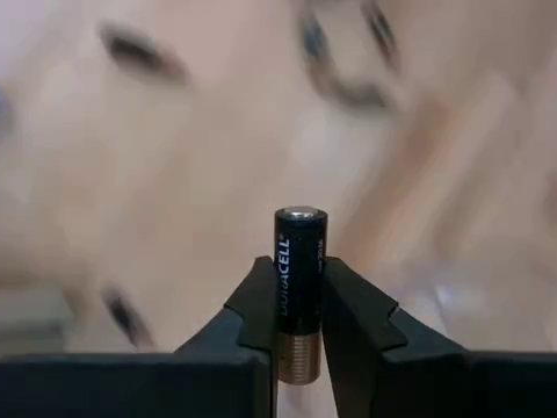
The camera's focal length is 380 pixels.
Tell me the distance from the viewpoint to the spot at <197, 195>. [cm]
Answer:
It's roughly 26 cm from the lens.
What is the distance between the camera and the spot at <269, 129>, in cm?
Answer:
The depth is 27 cm.
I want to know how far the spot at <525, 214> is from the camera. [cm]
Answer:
That's 31 cm.
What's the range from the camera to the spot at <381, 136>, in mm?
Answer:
About 284 mm.
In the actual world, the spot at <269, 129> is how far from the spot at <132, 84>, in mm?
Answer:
Straight line: 97 mm.
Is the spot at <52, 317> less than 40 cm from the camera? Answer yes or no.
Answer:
yes
